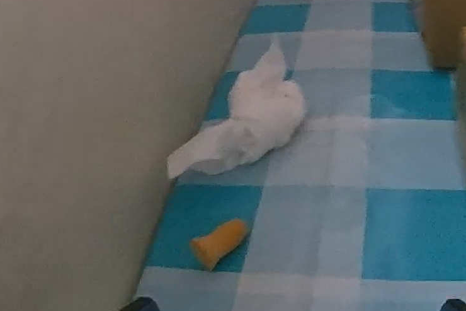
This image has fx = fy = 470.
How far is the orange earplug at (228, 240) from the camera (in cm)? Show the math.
Actual span ≈ 3.0 cm
Endpoints: (195, 258), (248, 230)
Apparent span = sqrt((248 - 195)^2 + (258 - 230)^2) = 60 px
Distance from the camera = focal length * actual span / apparent span = 470 * 3.0 / 60 = 23.5 cm
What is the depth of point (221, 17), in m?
0.335
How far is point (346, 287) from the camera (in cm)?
20.7
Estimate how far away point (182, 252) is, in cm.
23.3
